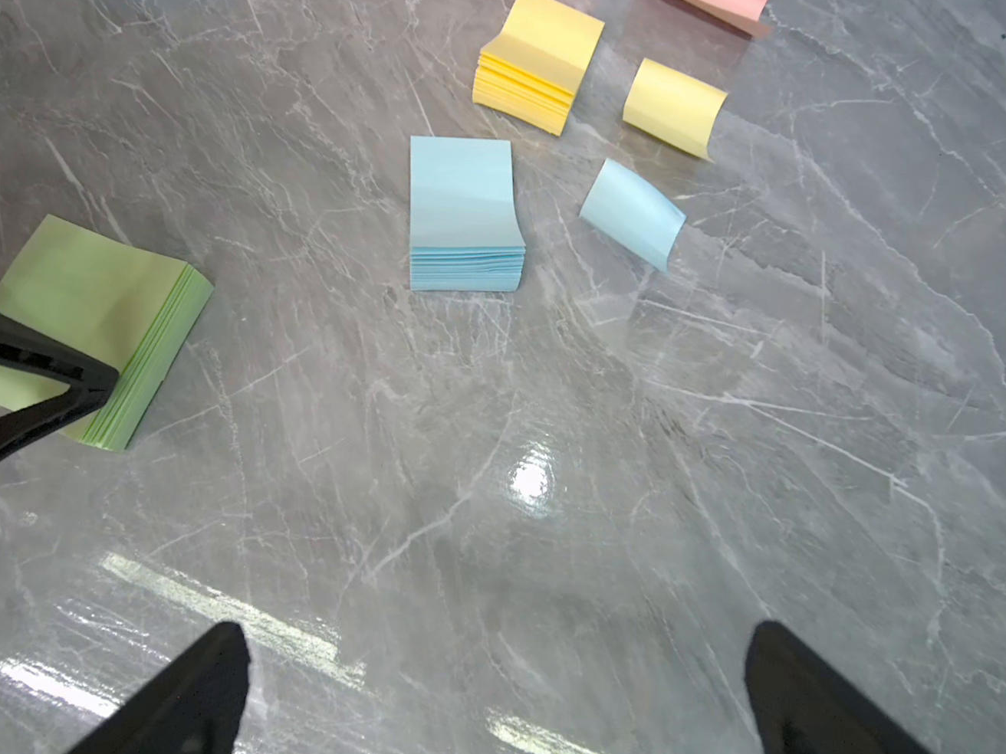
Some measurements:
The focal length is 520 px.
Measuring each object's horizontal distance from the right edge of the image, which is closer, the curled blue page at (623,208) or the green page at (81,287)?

The curled blue page.

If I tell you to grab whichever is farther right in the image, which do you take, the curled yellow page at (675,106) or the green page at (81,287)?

The curled yellow page.

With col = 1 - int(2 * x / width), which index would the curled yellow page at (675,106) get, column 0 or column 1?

Column 0.

